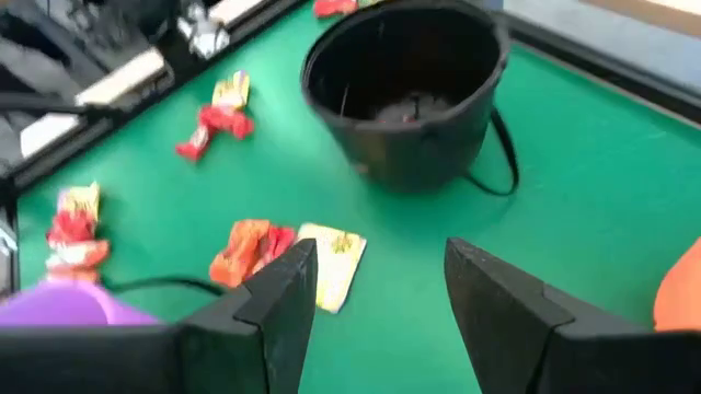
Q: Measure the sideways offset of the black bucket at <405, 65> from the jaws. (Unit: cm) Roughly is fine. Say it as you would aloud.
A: Right five centimetres.
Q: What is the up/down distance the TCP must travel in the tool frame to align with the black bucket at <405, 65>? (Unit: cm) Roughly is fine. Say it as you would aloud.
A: Up five centimetres.
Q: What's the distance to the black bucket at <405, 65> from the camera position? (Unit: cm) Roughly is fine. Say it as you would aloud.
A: Forty centimetres.
